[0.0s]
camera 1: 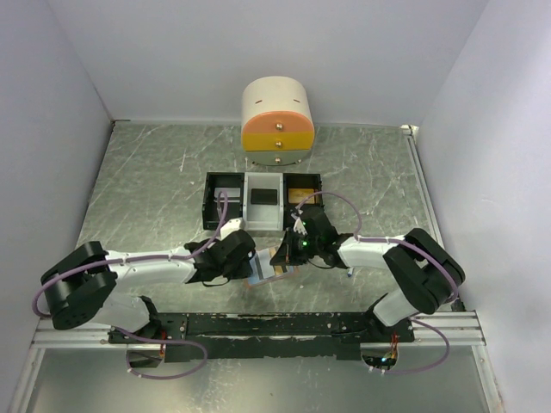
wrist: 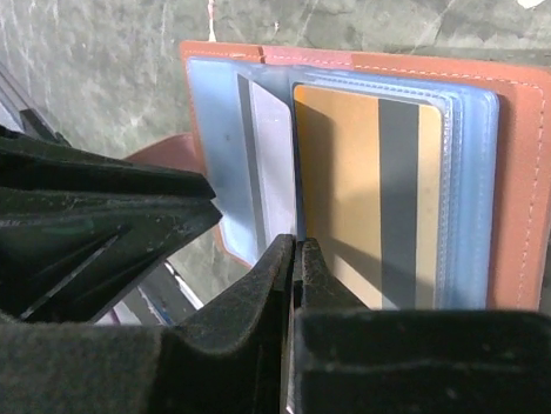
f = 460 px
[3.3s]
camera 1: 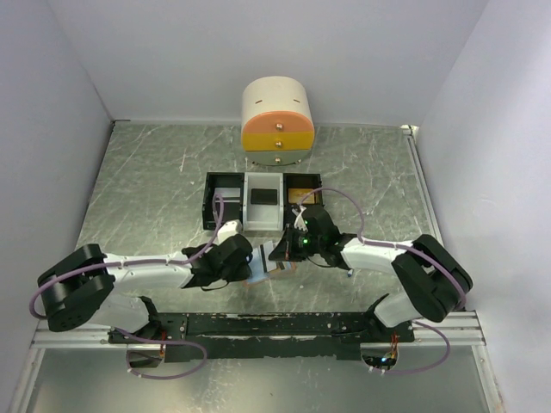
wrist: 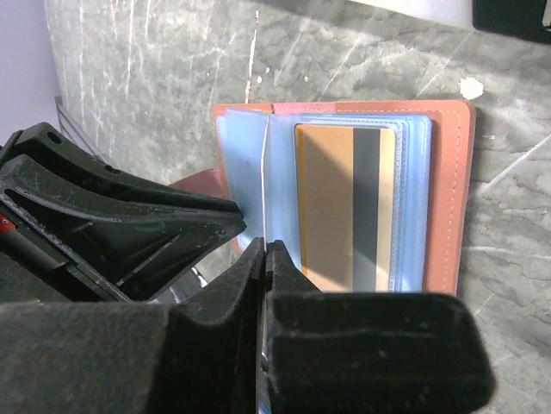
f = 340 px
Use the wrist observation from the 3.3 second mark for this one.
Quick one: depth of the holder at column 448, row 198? Somewhere near 11.9 cm.
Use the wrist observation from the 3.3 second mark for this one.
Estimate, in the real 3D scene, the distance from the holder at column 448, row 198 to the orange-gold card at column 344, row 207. 4.5 cm
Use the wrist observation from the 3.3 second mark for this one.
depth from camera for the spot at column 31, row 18 The depth is 51.0 cm.
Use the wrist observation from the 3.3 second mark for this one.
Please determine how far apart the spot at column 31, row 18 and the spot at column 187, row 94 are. 45.2 cm or so.
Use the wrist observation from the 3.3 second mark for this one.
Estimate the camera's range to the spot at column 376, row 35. Roughly 13.1 cm.
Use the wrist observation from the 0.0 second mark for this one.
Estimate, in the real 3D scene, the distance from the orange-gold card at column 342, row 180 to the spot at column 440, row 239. roughly 3.5 cm
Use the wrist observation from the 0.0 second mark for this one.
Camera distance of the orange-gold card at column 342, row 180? That's 13.8 cm.
